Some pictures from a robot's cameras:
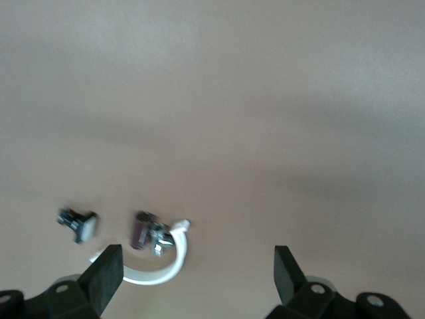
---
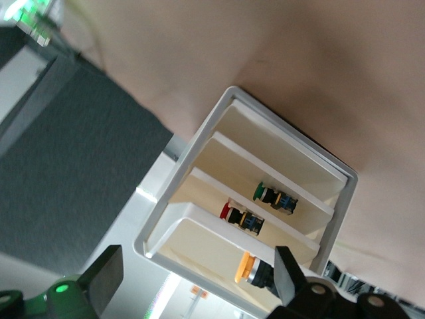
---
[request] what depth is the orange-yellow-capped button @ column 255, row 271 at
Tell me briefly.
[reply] About 27.8 centimeters.
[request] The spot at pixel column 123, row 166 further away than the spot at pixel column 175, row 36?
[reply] yes
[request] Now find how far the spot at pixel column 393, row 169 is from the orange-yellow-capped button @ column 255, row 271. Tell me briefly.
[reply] It comes to 27.9 centimeters.
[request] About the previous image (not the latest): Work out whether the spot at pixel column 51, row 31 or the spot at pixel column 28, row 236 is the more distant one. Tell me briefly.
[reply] The spot at pixel column 28, row 236.
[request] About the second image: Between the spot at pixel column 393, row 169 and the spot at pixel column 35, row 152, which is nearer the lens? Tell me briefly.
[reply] The spot at pixel column 393, row 169 is in front.
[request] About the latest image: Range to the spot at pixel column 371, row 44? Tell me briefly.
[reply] 24.3 centimeters from the camera.
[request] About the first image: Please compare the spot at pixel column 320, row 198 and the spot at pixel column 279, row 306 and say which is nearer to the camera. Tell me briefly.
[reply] The spot at pixel column 279, row 306, it seems.
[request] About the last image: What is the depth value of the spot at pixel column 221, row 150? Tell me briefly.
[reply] 43.9 centimeters from the camera.
